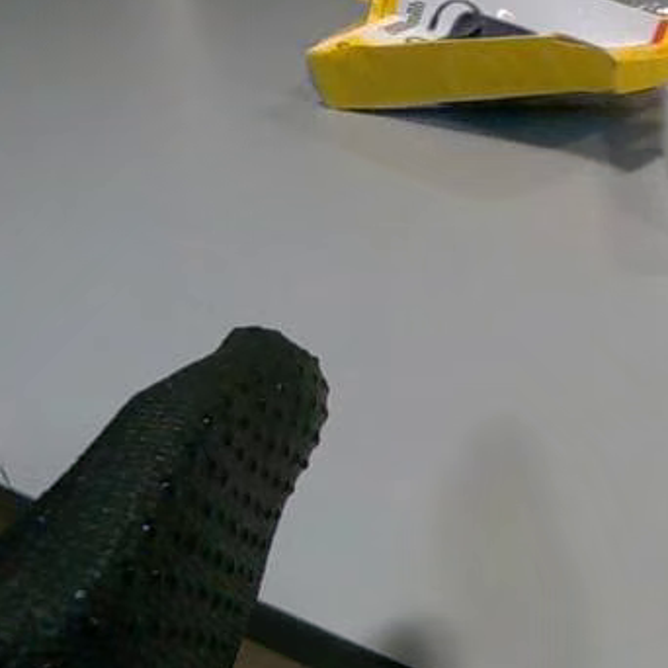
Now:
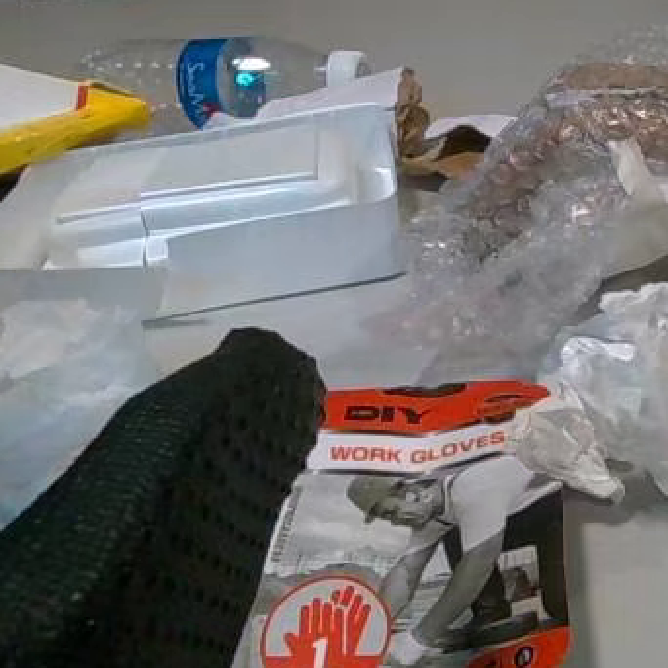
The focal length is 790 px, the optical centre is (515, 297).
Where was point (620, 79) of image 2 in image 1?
out of view
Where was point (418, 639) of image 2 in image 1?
out of view
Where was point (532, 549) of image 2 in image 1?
out of view
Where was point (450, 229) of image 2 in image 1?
out of view
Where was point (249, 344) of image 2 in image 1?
on the gripper
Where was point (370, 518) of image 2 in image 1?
out of view
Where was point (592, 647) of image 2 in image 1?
out of view
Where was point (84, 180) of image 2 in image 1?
out of view
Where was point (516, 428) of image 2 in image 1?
out of view
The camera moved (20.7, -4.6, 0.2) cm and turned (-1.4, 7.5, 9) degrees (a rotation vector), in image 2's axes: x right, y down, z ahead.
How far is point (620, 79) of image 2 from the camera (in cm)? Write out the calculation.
In image 1: out of view, so can't triangulate
Estimated depth ≈ 23.0 cm
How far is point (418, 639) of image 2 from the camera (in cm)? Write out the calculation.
In image 1: out of view, so can't triangulate
Estimated depth ≈ 15.4 cm
